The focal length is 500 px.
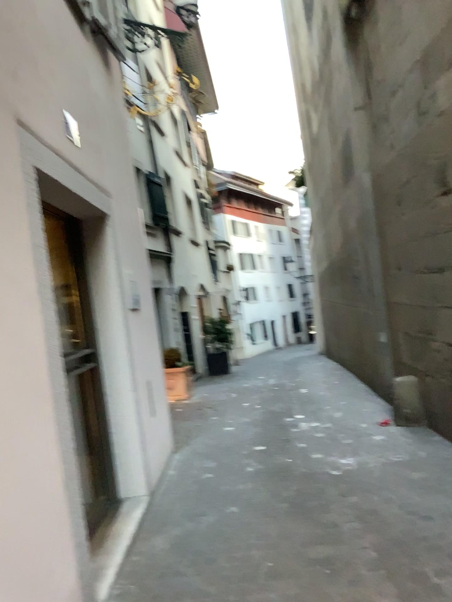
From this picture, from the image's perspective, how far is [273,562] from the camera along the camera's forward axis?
2.61 meters

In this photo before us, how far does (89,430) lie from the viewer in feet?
11.8

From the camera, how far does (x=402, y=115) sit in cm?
457

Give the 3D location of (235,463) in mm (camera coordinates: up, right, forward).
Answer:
(-1458, 91, 4332)

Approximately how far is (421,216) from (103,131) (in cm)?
270

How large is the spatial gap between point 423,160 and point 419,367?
6.07 feet

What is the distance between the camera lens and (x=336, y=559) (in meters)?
2.56

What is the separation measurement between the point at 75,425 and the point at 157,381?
3.88 ft

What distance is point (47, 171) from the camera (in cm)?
244

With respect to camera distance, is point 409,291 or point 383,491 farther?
point 409,291

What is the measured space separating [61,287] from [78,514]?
172 cm

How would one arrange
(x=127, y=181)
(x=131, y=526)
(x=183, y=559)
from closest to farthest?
(x=183, y=559) → (x=131, y=526) → (x=127, y=181)

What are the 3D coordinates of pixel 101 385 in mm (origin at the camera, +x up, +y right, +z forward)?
(-653, -885, 3594)

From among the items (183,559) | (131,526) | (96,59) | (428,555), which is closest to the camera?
(428,555)

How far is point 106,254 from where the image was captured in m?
3.63

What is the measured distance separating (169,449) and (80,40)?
135 inches

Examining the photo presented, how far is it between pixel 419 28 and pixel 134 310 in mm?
3204

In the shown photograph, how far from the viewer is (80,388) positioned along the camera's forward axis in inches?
142

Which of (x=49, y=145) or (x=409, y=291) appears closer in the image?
(x=49, y=145)

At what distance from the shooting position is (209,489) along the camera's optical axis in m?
3.78

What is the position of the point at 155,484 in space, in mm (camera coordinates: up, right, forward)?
(-1489, -544, 3932)

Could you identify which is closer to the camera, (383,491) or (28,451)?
(28,451)

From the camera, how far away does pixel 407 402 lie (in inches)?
192
